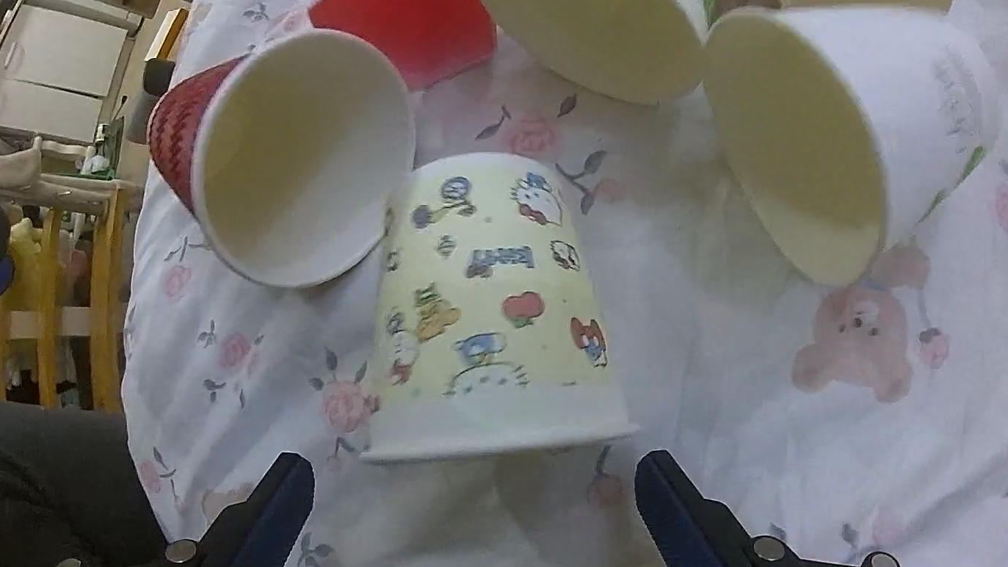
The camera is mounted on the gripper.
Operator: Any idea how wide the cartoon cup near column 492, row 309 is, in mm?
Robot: Roughly 50 millimeters.
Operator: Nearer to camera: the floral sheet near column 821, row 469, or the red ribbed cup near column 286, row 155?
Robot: The floral sheet.
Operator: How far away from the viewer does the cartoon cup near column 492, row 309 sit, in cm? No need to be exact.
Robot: Roughly 9 centimeters.
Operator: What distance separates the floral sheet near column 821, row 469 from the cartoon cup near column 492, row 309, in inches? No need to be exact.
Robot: Roughly 4 inches.
